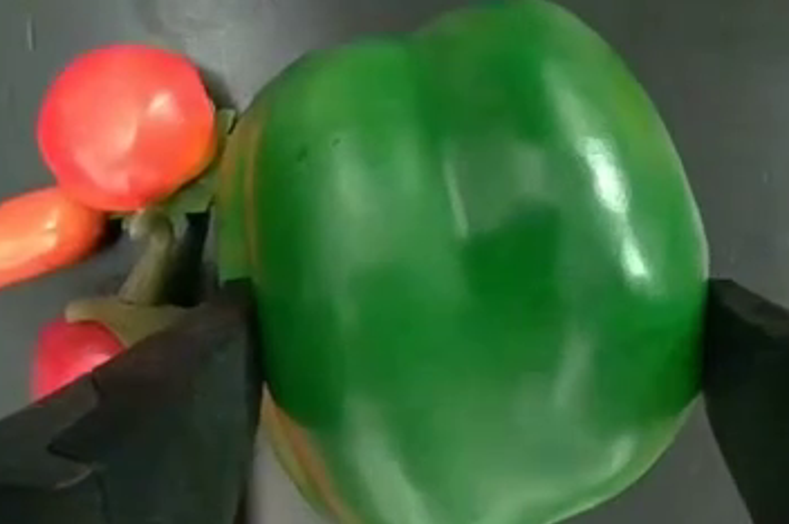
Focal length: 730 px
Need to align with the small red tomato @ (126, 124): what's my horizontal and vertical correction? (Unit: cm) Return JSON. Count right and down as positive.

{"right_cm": -6.3, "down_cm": -2.3}

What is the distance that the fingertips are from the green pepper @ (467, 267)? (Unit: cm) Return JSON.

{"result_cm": 1.9}

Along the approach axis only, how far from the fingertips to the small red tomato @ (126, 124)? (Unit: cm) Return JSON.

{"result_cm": 2.7}

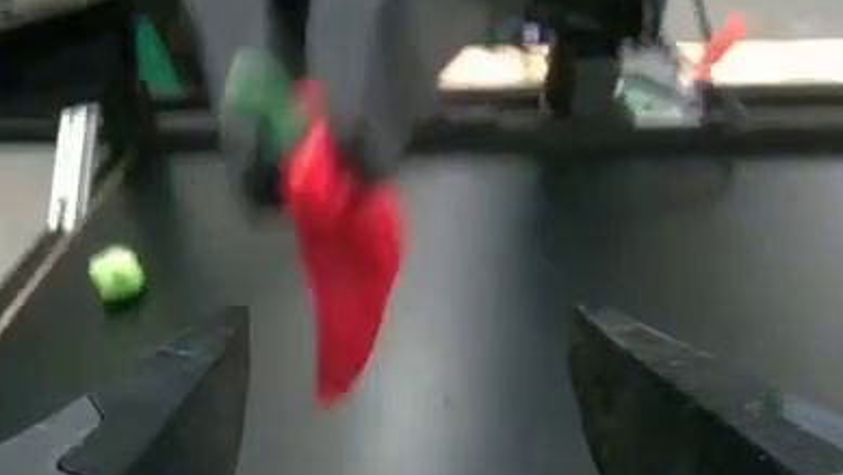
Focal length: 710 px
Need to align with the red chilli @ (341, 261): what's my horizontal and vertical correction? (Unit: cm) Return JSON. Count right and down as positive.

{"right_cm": -1.3, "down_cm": -1.7}

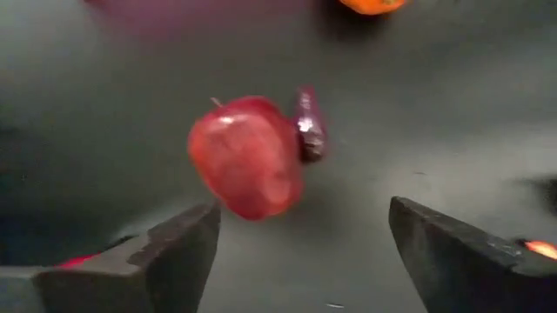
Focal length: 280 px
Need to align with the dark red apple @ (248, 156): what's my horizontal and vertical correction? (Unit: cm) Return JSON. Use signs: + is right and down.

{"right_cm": -2.8, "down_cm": -0.4}

